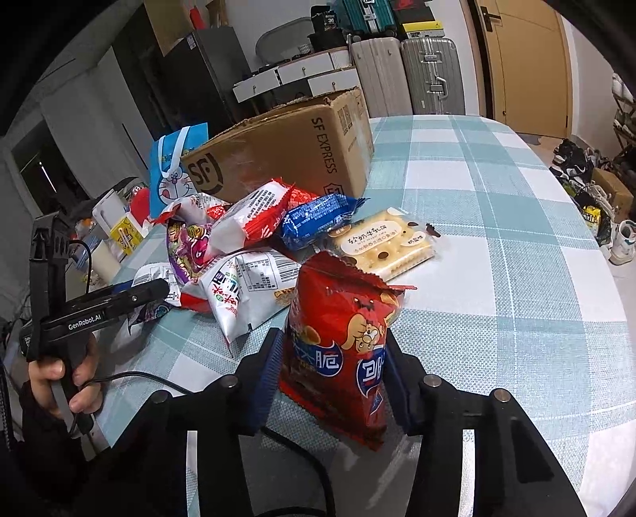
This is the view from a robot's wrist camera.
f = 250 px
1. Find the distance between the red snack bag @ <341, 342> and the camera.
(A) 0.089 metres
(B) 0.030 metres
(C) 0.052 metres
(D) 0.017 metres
A
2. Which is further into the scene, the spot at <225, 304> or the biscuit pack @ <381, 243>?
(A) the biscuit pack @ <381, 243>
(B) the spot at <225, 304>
A
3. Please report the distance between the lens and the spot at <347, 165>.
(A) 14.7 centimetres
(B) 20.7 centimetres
B
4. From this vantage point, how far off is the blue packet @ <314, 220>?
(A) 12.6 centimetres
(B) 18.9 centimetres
B
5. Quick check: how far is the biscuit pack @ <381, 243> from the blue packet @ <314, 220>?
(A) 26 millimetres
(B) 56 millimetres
B
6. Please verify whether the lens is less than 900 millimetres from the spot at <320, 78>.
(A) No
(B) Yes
A
